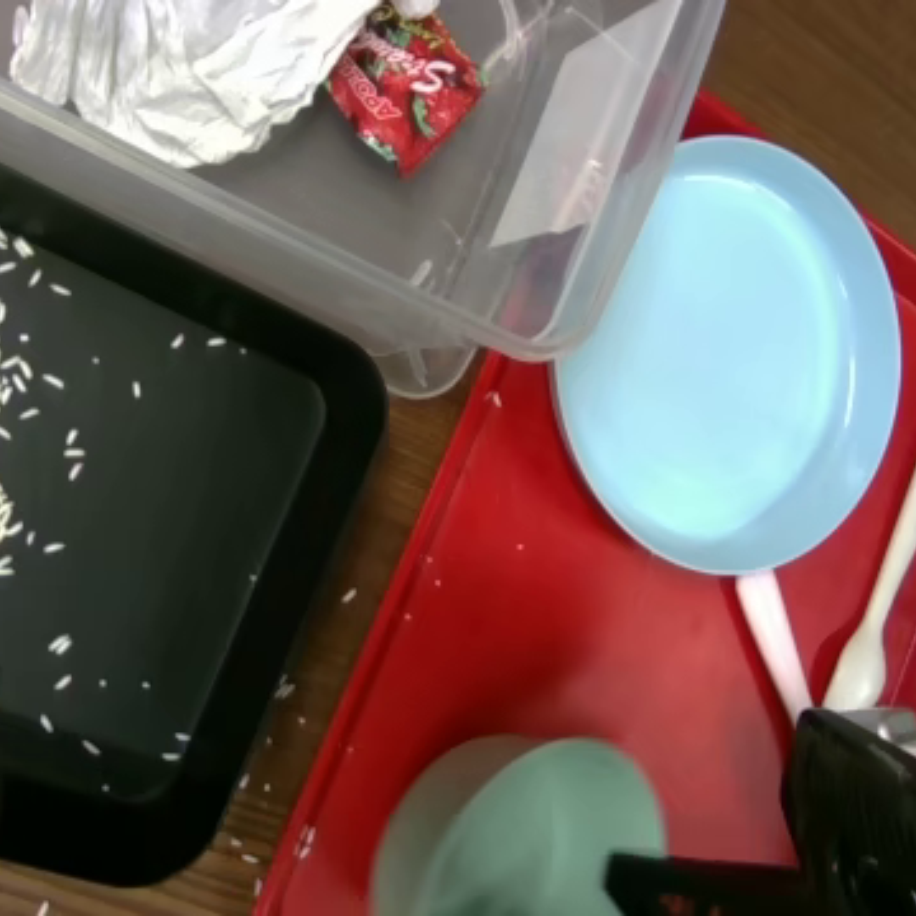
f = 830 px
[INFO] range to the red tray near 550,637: 344 mm
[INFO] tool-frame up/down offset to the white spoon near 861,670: 192 mm down
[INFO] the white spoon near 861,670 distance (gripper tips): 382 mm
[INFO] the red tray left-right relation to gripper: right
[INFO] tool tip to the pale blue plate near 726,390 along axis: 275 mm
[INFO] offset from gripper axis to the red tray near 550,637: 66 mm right; 145 mm down
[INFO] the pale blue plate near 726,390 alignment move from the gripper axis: 150 mm right; 62 mm down
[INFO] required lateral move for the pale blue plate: right
